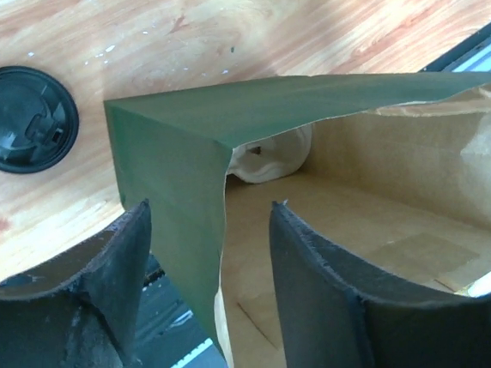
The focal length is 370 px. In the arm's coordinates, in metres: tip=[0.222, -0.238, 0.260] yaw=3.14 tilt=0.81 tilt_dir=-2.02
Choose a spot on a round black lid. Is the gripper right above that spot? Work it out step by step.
Round black lid: at (18, 111)
Going straight down, the gripper lands at: (203, 204)
Gap right in the picture ~ -0.078 m
Gap up in the picture ~ 0.031 m
Picture right, in the arm's axes = (cos(yaw), sin(yaw)) = (cos(3.14), sin(3.14)) = (-1.000, 0.002)
Picture up, in the arm's axes = (-sin(yaw), cos(yaw)) = (-0.002, -1.000)
Move = gap right * picture right + gap up * picture up = -0.078 * (-1.000, 0.002) + 0.031 * (-0.002, -1.000) = (0.078, -0.031) m
New position = tip + move = (0.222, -0.238) + (0.078, -0.031) = (0.300, -0.269) m
Length of the move = sqrt(0.078**2 + (-0.031)**2) = 0.084 m
Lined up (within 0.02 m)? 0.084 >= 0.02, so no
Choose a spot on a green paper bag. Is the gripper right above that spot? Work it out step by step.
Green paper bag: at (415, 188)
Going straight down, the gripper lands at: (203, 204)
Gap right in the picture ~ 0.205 m
Gap up in the picture ~ -0.023 m, ignoring height (the point only appears above the landing spot because of the viewpoint)
Picture right, in the arm's axes = (cos(yaw), sin(yaw)) = (cos(3.14), sin(3.14)) = (-1.000, 0.002)
Picture up, in the arm's axes = (-sin(yaw), cos(yaw)) = (-0.002, -1.000)
Move = gap right * picture right + gap up * picture up = 0.205 * (-1.000, 0.002) + (-0.023) * (-0.002, -1.000) = (-0.205, 0.023) m
New position = tip + move = (0.222, -0.238) + (-0.205, 0.023) = (0.017, -0.215) m
Length of the move = sqrt((-0.205)**2 + 0.023**2) = 0.206 m
Lined up (within 0.02 m)? 0.206 >= 0.02, so no
